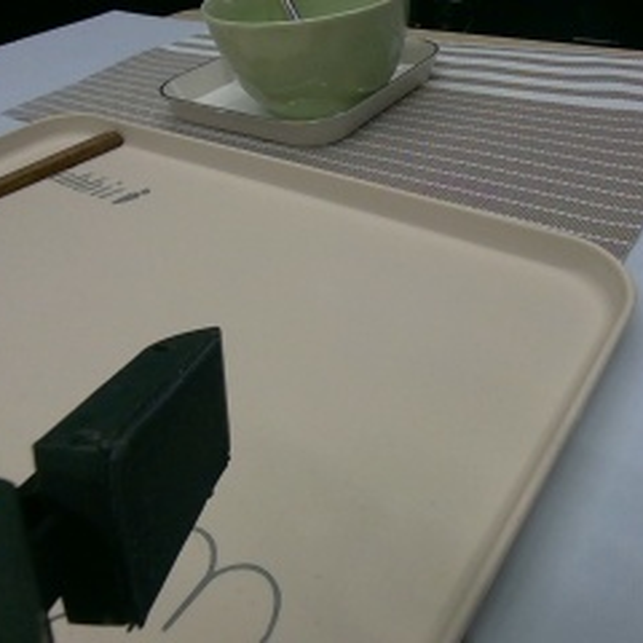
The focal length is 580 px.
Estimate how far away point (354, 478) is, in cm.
16.6
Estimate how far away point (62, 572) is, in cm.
6.7
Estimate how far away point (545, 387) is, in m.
0.186
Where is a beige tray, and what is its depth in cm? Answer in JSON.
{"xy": [419, 317], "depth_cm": 21.5}
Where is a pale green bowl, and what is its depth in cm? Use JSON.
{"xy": [312, 62], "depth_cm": 30.9}
